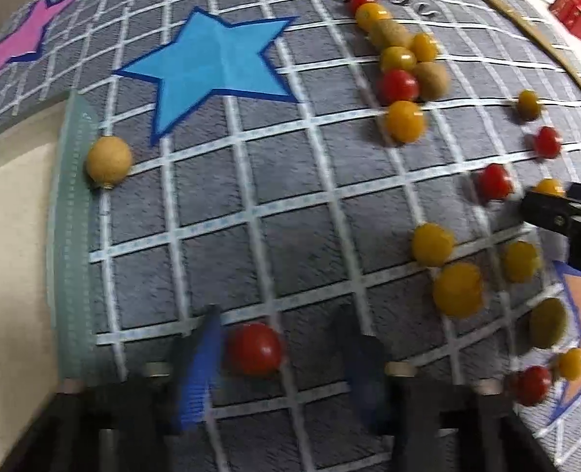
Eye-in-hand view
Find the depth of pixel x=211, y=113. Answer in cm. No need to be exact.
15
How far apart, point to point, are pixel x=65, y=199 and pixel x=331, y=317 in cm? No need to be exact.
14
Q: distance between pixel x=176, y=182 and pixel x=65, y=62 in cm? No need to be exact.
19
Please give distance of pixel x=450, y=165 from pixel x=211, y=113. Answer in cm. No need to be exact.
14
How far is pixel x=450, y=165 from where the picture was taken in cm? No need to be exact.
15
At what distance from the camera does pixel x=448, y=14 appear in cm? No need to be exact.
18
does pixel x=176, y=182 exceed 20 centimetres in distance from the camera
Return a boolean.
False
